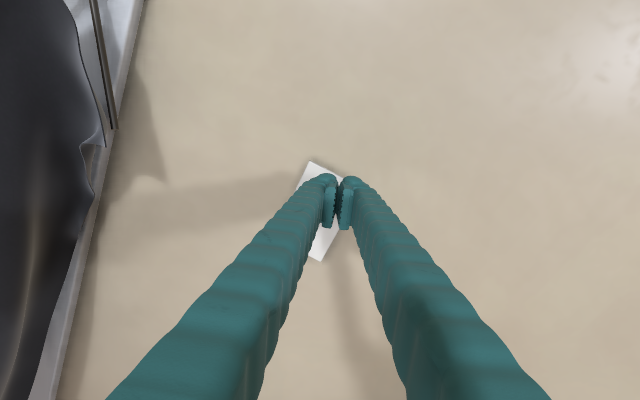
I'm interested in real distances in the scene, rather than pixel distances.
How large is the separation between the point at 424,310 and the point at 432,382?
22mm

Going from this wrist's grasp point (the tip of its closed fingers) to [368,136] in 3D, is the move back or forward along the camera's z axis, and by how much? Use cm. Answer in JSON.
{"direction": "forward", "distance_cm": 5.3}

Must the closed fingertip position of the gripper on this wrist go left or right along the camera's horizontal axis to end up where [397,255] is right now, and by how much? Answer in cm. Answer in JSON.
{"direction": "right", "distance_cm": 1.8}

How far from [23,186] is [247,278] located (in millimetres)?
383

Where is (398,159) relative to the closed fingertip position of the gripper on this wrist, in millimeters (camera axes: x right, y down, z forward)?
(74, -47, 55)

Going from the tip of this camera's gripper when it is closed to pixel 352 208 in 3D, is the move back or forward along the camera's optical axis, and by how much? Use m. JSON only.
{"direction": "back", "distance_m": 0.035}

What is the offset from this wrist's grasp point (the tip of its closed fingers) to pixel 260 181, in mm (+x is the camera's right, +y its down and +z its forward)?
(-93, -24, 93)

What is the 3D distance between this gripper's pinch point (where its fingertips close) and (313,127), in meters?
0.108

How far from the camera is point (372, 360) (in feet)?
1.467

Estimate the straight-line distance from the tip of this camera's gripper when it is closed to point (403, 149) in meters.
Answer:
0.109

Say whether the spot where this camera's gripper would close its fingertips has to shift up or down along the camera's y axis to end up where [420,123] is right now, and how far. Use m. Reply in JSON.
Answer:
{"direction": "up", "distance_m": 0.085}

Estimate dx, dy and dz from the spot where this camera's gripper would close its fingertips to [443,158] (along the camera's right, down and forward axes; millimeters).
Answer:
(122, -47, 45)

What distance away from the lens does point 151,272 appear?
0.472 m

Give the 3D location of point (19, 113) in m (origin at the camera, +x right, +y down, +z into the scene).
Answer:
(-0.300, -0.086, 0.309)

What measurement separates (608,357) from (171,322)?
60.5 centimetres

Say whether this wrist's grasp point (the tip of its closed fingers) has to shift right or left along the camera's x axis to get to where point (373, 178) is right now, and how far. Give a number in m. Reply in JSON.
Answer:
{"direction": "right", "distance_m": 0.047}

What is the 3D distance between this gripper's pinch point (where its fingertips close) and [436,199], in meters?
0.134

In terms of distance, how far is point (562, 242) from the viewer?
1.154ft

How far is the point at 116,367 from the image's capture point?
0.551 meters

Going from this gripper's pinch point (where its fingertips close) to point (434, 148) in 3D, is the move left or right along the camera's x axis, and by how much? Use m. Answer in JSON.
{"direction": "right", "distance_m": 0.111}
